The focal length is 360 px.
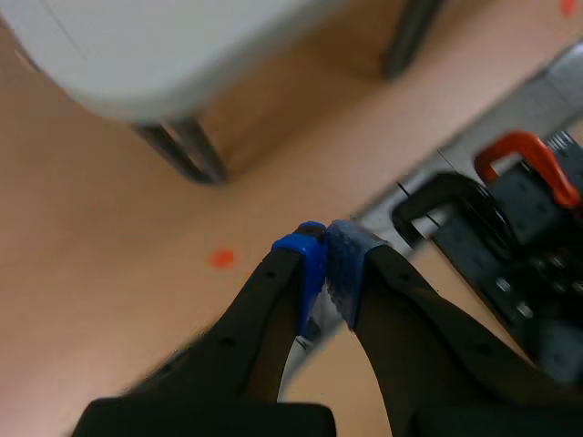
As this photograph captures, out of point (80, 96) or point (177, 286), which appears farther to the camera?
point (177, 286)

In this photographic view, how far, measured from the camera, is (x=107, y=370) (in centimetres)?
37.2

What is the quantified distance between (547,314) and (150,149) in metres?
0.453

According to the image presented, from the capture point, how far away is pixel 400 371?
8.7 centimetres

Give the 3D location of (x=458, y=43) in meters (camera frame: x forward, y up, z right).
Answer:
(0.425, 0.219, 0.196)

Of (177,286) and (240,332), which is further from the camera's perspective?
(177,286)

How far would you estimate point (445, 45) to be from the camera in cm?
42.4

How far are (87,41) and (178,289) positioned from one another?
10.32 inches

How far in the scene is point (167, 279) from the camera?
1.265 ft

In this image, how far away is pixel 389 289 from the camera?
0.089 metres

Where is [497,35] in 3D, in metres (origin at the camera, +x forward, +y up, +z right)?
(0.426, 0.229, 0.244)

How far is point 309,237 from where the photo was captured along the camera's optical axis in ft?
0.392

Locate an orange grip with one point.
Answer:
[541,161]

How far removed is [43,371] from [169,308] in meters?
0.147

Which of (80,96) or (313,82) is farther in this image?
(313,82)

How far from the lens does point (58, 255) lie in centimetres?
39.0

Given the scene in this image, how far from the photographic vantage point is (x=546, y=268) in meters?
0.336

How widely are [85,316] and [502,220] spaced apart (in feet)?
1.442
